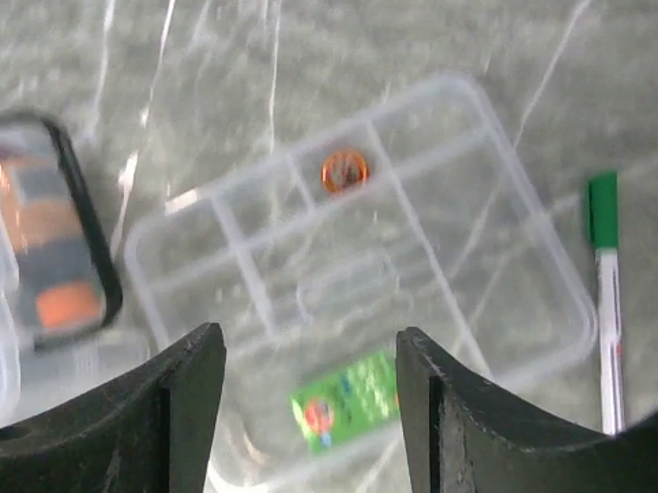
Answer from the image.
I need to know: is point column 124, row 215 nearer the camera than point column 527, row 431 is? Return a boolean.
false
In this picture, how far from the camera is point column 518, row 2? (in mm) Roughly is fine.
298 millimeters
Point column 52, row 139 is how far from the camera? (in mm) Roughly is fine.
252 millimeters
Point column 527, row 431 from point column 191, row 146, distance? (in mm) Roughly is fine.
278 millimeters
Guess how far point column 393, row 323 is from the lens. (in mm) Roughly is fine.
286 millimeters
